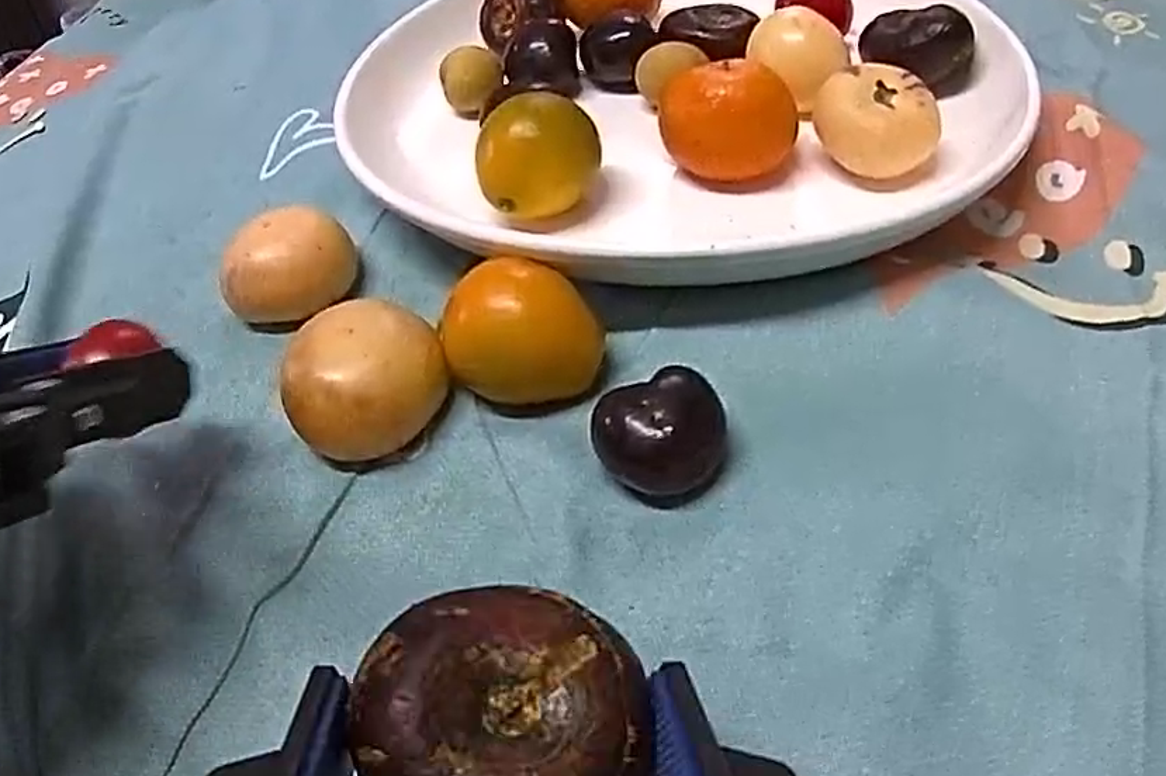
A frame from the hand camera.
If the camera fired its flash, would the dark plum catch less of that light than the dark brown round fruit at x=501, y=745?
yes

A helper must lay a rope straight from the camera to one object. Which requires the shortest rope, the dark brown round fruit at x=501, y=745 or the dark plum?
the dark brown round fruit

